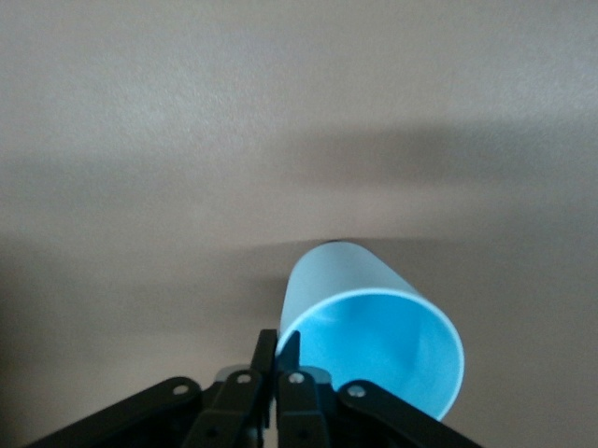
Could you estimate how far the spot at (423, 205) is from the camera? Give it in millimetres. 209 millimetres
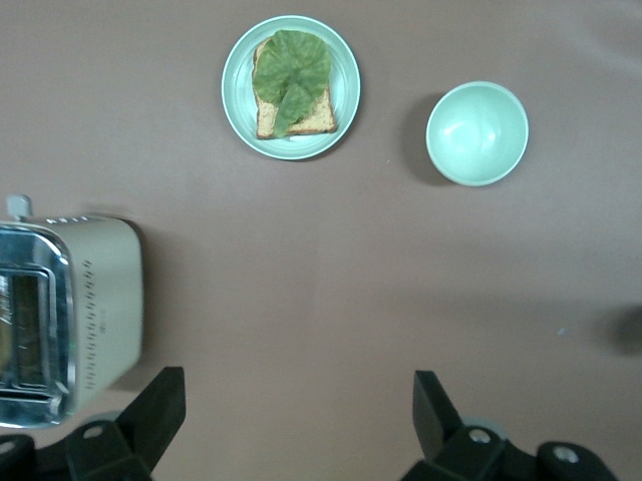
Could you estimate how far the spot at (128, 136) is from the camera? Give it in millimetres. 593 millimetres
